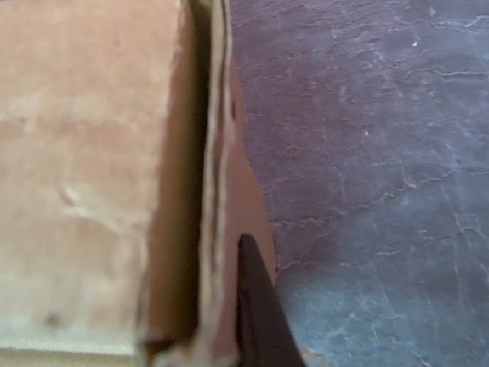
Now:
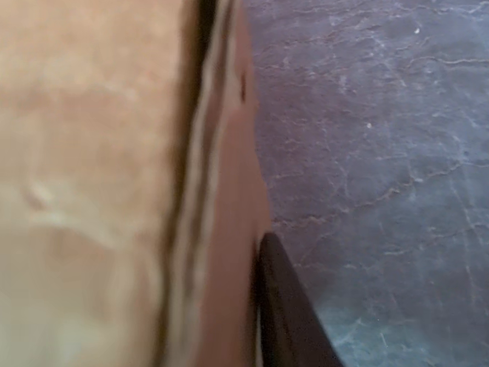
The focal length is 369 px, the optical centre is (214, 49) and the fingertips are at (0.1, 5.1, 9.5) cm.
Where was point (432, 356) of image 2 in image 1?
[420, 349]
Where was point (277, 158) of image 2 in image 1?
[279, 163]
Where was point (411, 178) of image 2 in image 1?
[405, 184]
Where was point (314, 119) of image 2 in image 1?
[314, 126]
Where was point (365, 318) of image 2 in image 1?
[358, 312]
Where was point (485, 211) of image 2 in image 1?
[475, 216]
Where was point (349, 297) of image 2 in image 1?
[343, 292]
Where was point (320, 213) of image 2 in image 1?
[318, 215]
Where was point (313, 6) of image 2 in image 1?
[316, 19]
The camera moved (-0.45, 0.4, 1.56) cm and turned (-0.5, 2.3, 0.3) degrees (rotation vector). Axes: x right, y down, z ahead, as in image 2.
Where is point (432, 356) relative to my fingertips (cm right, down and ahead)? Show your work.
Match in image 1: (420, 349)
Lens distortion: small
Corrected for the turn = (420, 349) rotated by (0.5, -2.3, -0.3) degrees = (401, 336)
Parallax in x = 401 - 432 = -31 px
Pixels from centre = 401 - 214 = 187 px
Depth = (focal length × move right - pixels from centre × move ahead) / parallax = (369 × (-0.45) - 187 × 1.56) / (-31) = (-166.05 - 291.72) / (-31) = -457.77 / (-31) = 14.8 cm
Right of the camera ≈ 8.8 cm
Down from the camera ≈ 11.5 cm
Offset = (right, down, depth) - fingertips = (8.8, 11.5, 14.8) - (0.1, 5.1, 9.5) = (8.7, 6.4, 5.3) cm
Would closing now pinch that exact spot? no
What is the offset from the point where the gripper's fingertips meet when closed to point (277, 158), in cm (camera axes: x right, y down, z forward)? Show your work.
Match in image 1: (279, 163)
Lens distortion: small
Corrected for the turn = (279, 163) rotated by (0.5, -2.3, -0.3) degrees = (264, 158)
Parallax in x = 264 - 277 = -13 px
Pixels from centre = 264 - 214 = 50 px
Depth = (focal length × move right - pixels from centre × move ahead) / parallax = (369 × (-0.45) - 50 × 1.56) / (-13) = (-166.05 - 78) / (-13) = -244.05 / (-13) = 18.8 cm
Right of the camera ≈ 3.2 cm
Down from the camera ≈ 5.2 cm
Offset = (right, down, depth) - fingertips = (3.2, 5.2, 18.8) - (0.1, 5.1, 9.5) = (3.1, 0.1, 9.3) cm
Would closing now pinch that exact spot? no
